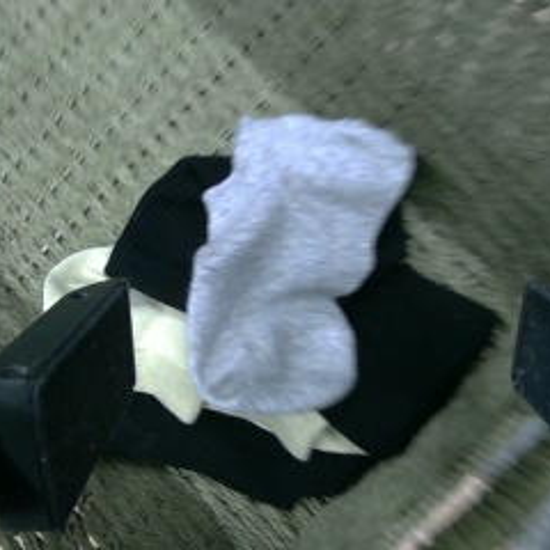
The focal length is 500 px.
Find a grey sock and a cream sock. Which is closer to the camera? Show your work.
Grey sock: at (287, 264), depth ≈ 18.4 cm
Cream sock: at (154, 338), depth ≈ 21.5 cm
Depths: 18.4 < 21.5
Answer: grey sock
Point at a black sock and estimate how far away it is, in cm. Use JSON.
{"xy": [420, 333], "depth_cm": 20.2}
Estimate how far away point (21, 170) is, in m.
0.257
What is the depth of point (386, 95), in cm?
23.6
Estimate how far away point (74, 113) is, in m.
0.256
